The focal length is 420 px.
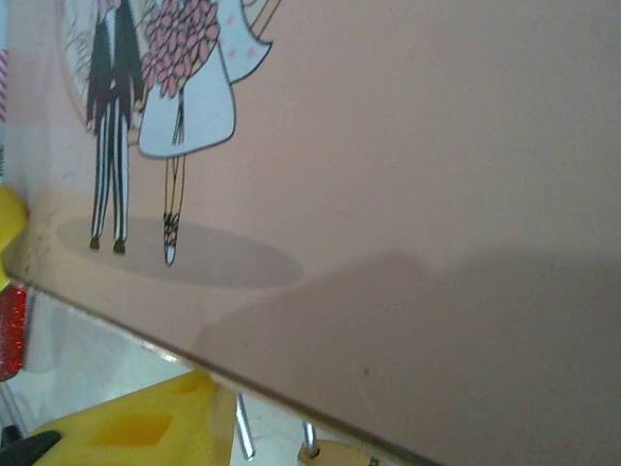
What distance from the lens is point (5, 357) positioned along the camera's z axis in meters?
0.406

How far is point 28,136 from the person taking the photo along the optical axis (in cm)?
15.1

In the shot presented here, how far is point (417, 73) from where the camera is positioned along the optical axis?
0.211ft

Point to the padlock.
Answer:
(339, 464)

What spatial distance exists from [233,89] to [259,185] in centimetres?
2.2

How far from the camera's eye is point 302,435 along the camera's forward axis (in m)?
0.174

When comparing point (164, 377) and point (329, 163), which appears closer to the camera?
point (329, 163)

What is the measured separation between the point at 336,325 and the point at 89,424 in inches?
1.70

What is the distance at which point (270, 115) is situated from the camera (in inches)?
3.19

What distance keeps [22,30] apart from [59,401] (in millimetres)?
321

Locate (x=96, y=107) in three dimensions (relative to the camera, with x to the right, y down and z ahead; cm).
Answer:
(-6.2, -3.7, 12.0)

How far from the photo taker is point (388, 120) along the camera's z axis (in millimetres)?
67

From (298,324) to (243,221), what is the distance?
0.94 inches

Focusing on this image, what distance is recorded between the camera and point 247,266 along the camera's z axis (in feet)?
0.279

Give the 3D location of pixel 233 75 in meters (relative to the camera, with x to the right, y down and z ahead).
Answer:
(-0.016, -0.033, 0.087)

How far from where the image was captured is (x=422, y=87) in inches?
2.52

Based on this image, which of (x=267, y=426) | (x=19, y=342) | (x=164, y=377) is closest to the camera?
(x=267, y=426)
